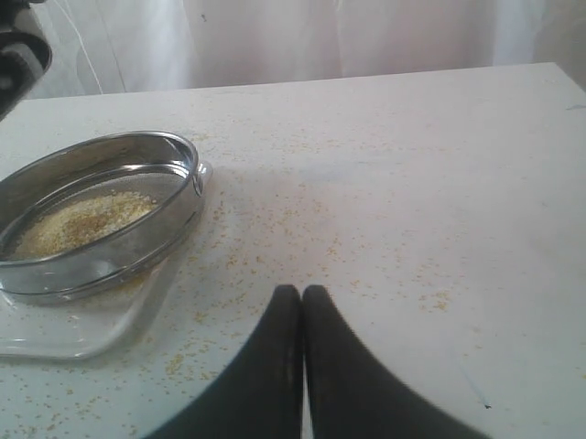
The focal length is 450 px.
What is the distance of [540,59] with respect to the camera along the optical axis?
0.69 meters

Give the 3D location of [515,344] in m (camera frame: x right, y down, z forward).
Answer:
(0.139, 0.089, 0.283)

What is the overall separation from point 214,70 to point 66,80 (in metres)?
0.29

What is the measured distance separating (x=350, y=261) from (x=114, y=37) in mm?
629

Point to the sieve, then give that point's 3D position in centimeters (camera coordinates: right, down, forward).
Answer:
(119, 146), at (-19.1, -6.0, 50.2)

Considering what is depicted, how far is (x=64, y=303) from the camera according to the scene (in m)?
0.36

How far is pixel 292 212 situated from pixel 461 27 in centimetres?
44.6

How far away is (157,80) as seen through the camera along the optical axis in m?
0.81

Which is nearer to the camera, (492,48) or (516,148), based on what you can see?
(516,148)

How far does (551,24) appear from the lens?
0.66 metres

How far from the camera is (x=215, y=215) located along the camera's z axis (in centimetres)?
44.2

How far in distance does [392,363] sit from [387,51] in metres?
0.56

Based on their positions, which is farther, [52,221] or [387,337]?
[52,221]

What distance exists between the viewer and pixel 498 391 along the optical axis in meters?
0.26

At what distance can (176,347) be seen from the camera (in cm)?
31.5

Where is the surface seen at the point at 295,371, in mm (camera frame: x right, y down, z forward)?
(1, 33, 88)

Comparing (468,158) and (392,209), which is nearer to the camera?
(392,209)

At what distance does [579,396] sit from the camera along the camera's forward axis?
0.25 m
